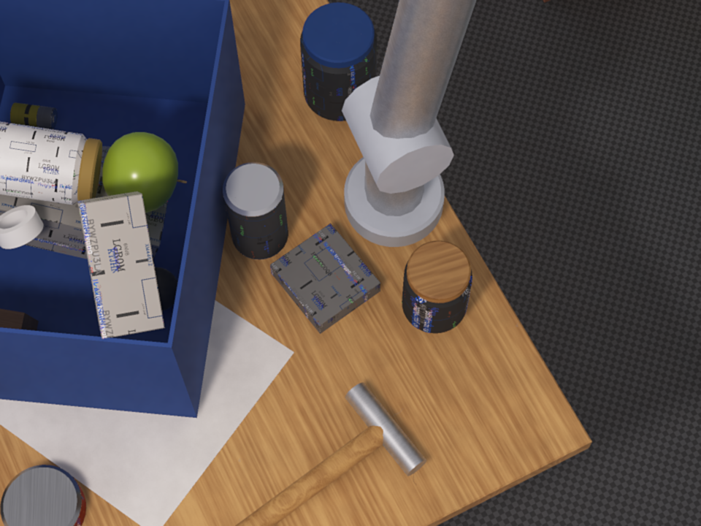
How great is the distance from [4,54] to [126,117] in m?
0.160

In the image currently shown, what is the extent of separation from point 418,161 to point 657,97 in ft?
3.663

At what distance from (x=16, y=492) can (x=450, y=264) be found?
0.516m

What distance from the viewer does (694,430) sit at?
7.021 feet

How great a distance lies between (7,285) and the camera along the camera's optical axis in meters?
1.539

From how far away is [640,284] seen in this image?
224.4 centimetres

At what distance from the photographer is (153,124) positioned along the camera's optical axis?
1.625 metres

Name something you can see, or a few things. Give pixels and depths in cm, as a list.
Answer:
- hammer (344,459): 143.1 cm

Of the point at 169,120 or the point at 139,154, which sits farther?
the point at 169,120

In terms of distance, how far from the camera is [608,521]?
208.2cm

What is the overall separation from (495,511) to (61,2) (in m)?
1.060

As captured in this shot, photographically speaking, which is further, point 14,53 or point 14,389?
point 14,53

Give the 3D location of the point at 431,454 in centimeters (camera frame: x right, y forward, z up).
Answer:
(8.7, 145.9, -20.8)

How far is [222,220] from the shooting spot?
1.534 m

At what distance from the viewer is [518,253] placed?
7.443ft

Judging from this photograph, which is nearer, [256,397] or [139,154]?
[139,154]

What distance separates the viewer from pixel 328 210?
1581 mm

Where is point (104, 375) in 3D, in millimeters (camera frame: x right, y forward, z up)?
(-251, 1374, -115)
